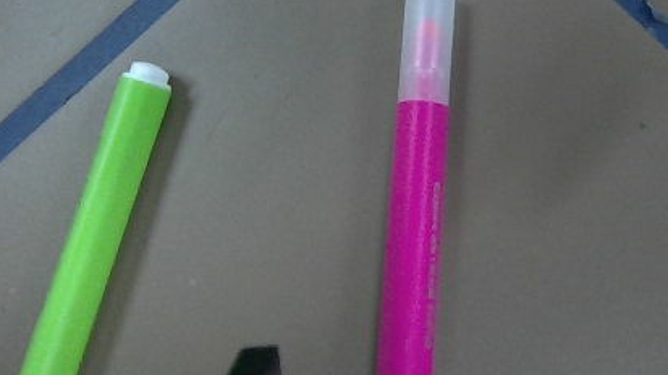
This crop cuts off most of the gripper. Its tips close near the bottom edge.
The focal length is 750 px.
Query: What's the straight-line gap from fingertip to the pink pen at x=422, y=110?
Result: about 7.8 cm
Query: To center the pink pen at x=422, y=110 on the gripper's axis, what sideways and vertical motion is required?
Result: left by 1.7 cm; up by 4.8 cm
